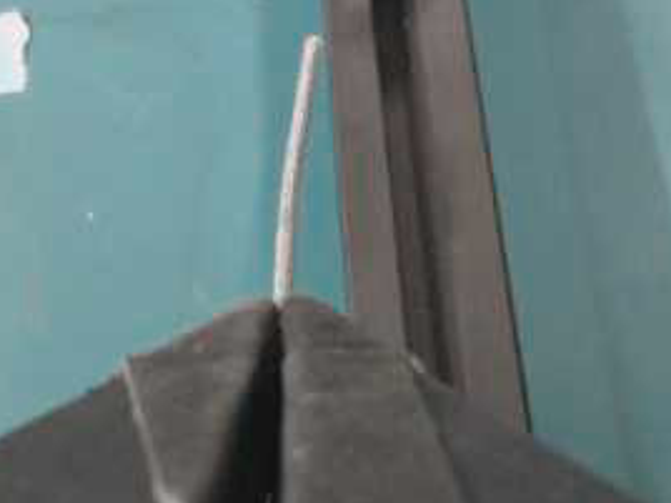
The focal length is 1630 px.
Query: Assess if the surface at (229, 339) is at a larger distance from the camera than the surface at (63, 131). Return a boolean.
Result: false
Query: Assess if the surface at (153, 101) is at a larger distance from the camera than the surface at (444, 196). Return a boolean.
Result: true
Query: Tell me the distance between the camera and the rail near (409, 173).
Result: about 212 millimeters
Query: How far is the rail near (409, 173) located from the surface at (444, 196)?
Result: about 10 millimeters
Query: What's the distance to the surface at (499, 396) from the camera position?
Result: about 187 millimeters
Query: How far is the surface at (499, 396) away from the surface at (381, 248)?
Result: about 25 millimeters
